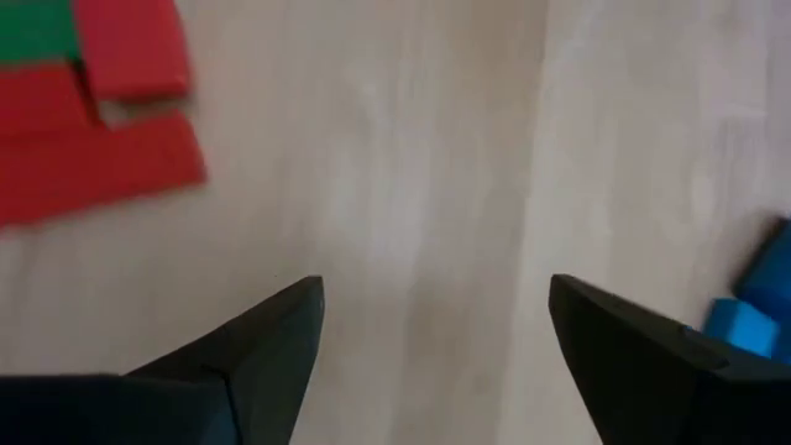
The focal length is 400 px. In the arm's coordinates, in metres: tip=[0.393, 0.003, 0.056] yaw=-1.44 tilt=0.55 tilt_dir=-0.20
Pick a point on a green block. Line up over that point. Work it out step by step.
Green block: at (37, 20)
Spot straight below the gripper: (396, 290)
Gap right in the picture ≈ -0.126 m
Gap up in the picture ≈ 0.089 m
Picture right, in the arm's axes = (cos(yaw), sin(yaw)) = (cos(-1.44), sin(-1.44)) = (0.130, -0.991)
Picture up, in the arm's axes = (-sin(yaw), cos(yaw)) = (0.991, 0.130)
Move = gap right × picture right + gap up × picture up = -0.126 × (0.130, -0.991) + 0.089 × (0.991, 0.130) = (0.072, 0.136) m
Target = tip + move = (0.393, 0.003) + (0.072, 0.136) = (0.465, 0.139) m
Distance to move = √(0.072² + 0.136²) = 0.154 m
Lined up already (within 0.02 m)? 0.154 ≥ 0.02, so no
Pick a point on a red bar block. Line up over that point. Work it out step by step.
Red bar block: at (45, 105)
Spot straight below the gripper: (396, 290)
Gap right in the picture ≈ -0.123 m
Gap up in the picture ≈ 0.061 m
Picture right, in the arm's axes = (cos(yaw), sin(yaw)) = (cos(-1.44), sin(-1.44)) = (0.130, -0.991)
Picture up, in the arm's axes = (-sin(yaw), cos(yaw)) = (0.991, 0.130)
Move = gap right × picture right + gap up × picture up = -0.123 × (0.130, -0.991) + 0.061 × (0.991, 0.130) = (0.044, 0.130) m
Target = tip + move = (0.393, 0.003) + (0.044, 0.130) = (0.437, 0.133) m
Distance to move = √(0.044² + 0.130²) = 0.137 m
Lined up already (within 0.02 m)? 0.137 ≥ 0.02, so no
